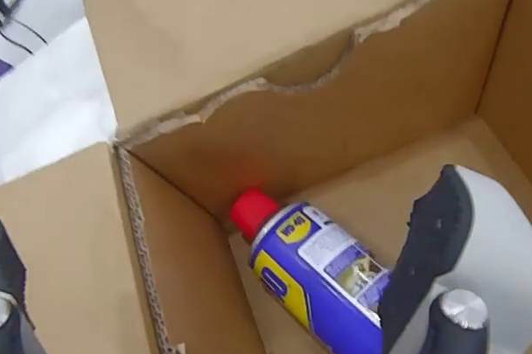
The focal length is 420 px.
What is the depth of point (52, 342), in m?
0.19
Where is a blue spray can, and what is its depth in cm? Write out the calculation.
Pixel: (314, 279)
Endpoints: (286, 311), (355, 239)
Size in pixels = √((355 − 286)² + (311 − 239)²) = 100 px
Physical size ≈ 6.3 cm
Depth = focal length × physical size / size in pixels = 420 × 6.3 / 100 = 26.5 cm
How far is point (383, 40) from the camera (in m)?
0.21
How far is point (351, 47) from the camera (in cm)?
21.4
